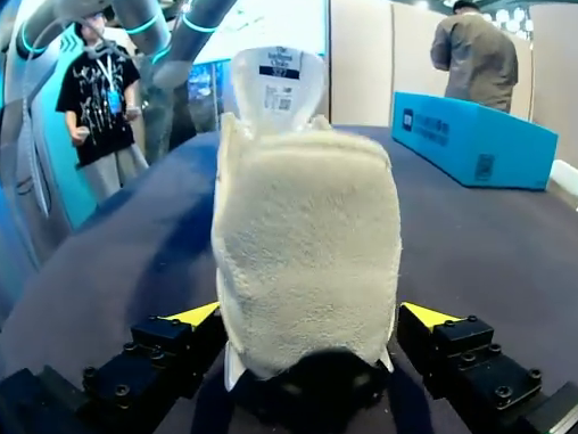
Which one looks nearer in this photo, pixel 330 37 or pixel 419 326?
pixel 419 326

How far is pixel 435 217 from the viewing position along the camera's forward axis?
0.806 ft

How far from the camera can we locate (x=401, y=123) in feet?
1.791

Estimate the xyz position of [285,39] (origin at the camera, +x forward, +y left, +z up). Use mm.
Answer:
(1389, 64, 1281)

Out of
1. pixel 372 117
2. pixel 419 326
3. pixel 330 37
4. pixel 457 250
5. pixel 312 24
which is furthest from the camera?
pixel 372 117

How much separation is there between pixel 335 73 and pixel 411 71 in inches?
30.61

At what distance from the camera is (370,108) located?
1.850 m

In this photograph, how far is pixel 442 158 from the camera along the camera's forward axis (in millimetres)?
380

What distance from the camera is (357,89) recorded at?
5.705 ft

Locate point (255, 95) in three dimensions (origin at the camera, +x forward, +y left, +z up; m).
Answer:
(0.170, 0.028, 0.095)

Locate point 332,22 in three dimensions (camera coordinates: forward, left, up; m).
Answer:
(1.396, -0.294, 1.525)

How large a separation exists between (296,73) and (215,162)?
353 mm

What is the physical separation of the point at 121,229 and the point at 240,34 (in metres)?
1.731

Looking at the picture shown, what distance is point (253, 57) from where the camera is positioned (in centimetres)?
15.7

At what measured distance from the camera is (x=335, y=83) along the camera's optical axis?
5.503 feet

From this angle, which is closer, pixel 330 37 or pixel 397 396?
pixel 397 396

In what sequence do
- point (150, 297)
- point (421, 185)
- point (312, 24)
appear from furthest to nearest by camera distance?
point (312, 24) > point (421, 185) > point (150, 297)

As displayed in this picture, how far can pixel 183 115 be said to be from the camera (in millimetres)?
1968

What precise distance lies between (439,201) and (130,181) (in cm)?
56.7

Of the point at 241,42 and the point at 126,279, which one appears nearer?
the point at 126,279

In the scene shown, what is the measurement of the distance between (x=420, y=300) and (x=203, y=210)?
261 millimetres

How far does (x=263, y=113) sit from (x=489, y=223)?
0.290 m

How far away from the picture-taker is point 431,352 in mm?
68
